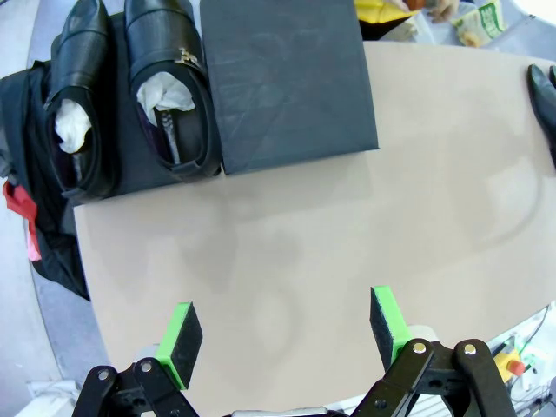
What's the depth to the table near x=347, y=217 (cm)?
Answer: Somewhere near 47.5 centimeters.
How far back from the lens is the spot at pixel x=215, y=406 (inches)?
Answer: 17.5 inches or so.
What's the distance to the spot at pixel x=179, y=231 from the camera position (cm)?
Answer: Its depth is about 44.7 centimeters.
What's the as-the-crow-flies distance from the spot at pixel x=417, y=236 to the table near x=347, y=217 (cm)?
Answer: 12.9 centimeters
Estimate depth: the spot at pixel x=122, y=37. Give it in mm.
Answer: That's 336 millimeters.
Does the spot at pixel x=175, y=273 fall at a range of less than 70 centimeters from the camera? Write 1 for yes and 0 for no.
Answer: 1
